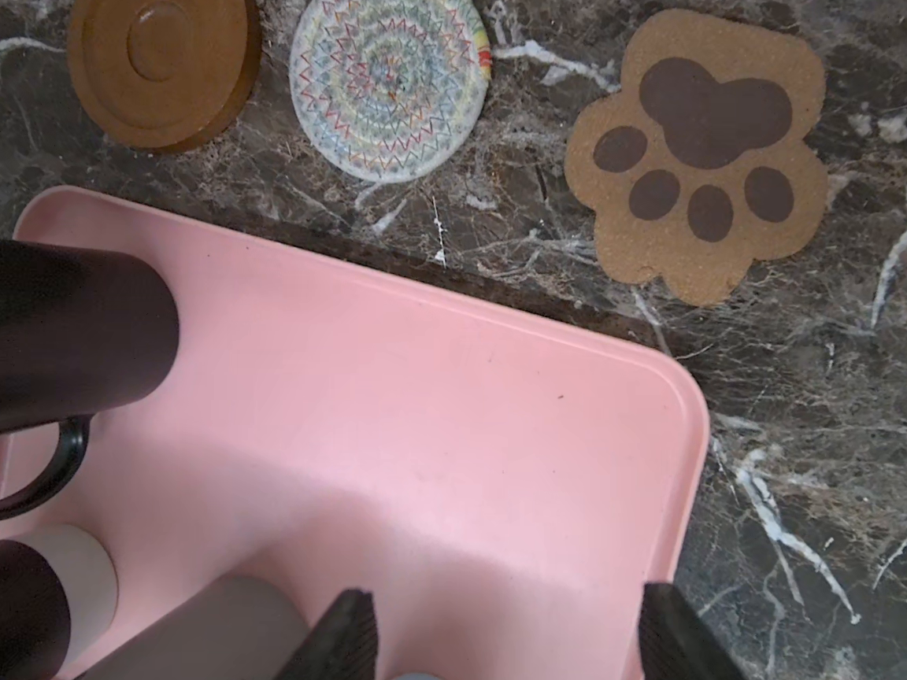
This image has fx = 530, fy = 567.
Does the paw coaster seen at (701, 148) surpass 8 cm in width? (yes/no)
yes
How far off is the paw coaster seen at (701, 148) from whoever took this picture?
Close to 24.3 cm.
